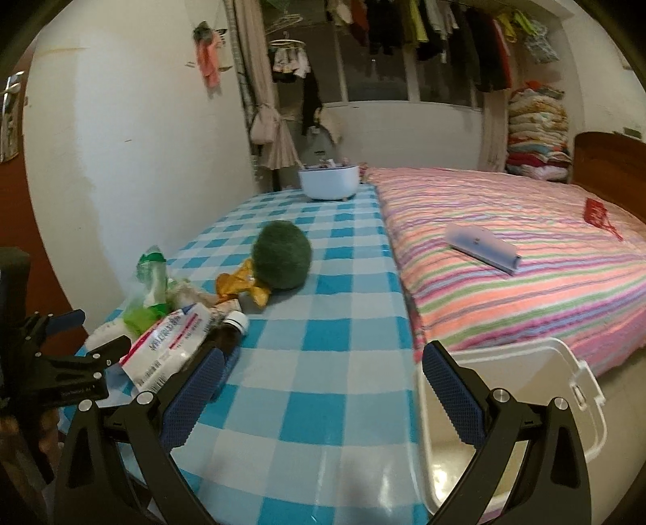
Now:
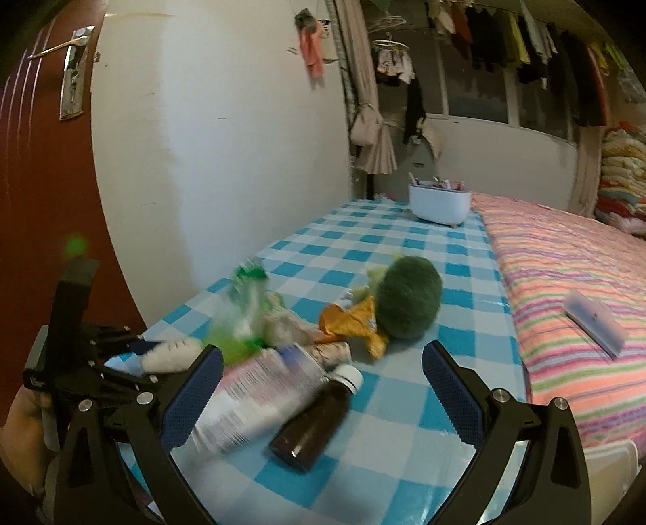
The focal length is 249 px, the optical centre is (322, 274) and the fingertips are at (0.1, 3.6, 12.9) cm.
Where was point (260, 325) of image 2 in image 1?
[164, 295]
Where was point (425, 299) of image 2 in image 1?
[289, 249]
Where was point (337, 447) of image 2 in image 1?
[236, 376]
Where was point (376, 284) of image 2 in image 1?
[252, 248]
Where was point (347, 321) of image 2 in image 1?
[234, 282]
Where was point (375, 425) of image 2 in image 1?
[265, 355]
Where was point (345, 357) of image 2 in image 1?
[235, 308]
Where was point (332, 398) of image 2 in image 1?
[223, 334]
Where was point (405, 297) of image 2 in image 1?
[271, 251]
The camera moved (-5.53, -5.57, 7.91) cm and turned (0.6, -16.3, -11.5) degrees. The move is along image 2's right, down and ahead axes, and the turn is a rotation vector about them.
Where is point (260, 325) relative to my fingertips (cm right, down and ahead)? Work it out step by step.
In image 1: (164, 295)
Lens distortion: too large to triangulate
Depth by eye ≈ 22.1 cm
Right of the camera ≈ -5.7 cm
Down from the camera ≈ 4.7 cm
Offset = (right, down, depth) − fingertips = (-5.7, 4.7, 22.1) − (0.1, 3.6, 12.9) = (-5.8, 1.1, 9.2) cm
Between the fingers? no
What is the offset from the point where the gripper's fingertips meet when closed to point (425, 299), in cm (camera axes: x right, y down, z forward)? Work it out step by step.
In image 1: (289, 249)
Lens distortion: too large to triangulate
Depth by eye ≈ 25.3 cm
Right of the camera ≈ 11.2 cm
Down from the camera ≈ 2.6 cm
Offset = (right, down, depth) − fingertips = (11.2, 2.6, 25.3) − (0.1, 3.6, 12.9) = (11.1, -1.0, 12.4) cm
Between the fingers? no
